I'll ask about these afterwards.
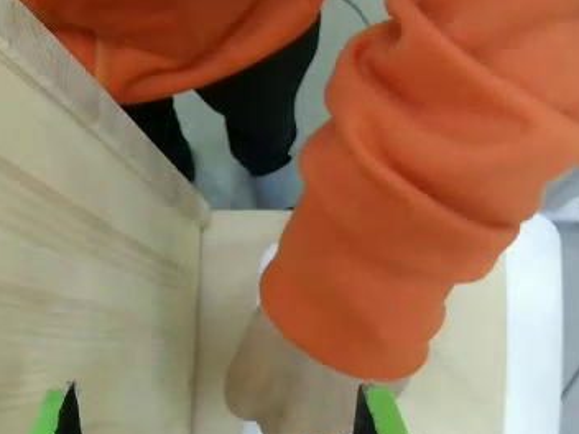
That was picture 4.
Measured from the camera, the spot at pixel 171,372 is 33.0 cm away.
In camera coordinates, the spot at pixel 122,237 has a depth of 25.6 cm.
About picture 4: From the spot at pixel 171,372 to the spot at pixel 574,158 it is 24.3 cm.
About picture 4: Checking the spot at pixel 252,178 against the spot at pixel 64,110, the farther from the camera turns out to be the spot at pixel 252,178.
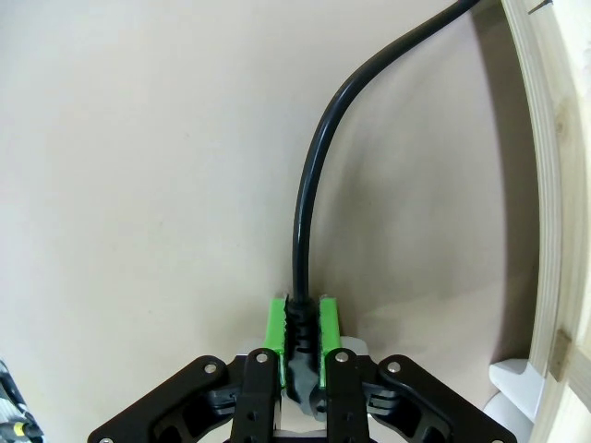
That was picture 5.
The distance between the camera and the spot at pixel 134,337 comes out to 17.8 cm.
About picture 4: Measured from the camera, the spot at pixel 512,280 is 38.1 cm away.
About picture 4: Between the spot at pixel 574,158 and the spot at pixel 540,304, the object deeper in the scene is the spot at pixel 540,304.
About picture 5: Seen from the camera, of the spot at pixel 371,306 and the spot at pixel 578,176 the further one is the spot at pixel 371,306.
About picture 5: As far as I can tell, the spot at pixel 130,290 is 17.1 cm from the camera.
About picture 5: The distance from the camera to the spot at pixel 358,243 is 15.1 cm.
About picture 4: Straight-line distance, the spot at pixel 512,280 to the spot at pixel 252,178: 91.9 cm.
